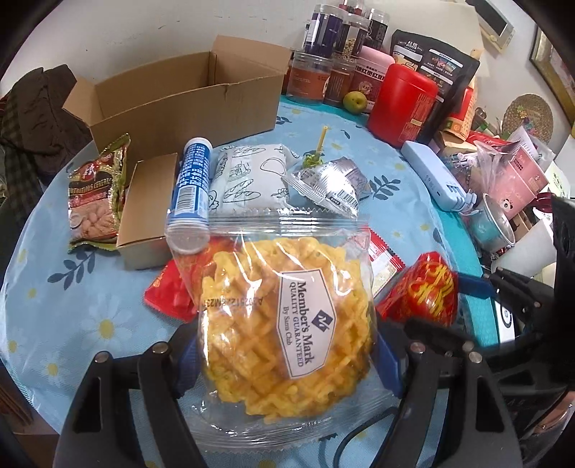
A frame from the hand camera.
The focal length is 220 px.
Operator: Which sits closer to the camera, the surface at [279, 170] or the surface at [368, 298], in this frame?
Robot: The surface at [368, 298]
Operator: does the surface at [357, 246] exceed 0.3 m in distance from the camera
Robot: No
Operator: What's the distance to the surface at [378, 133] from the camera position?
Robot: 0.34 m
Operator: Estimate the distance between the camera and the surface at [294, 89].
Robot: 0.36 m
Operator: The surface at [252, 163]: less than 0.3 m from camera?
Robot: Yes
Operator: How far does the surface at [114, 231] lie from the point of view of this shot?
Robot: 0.14 m
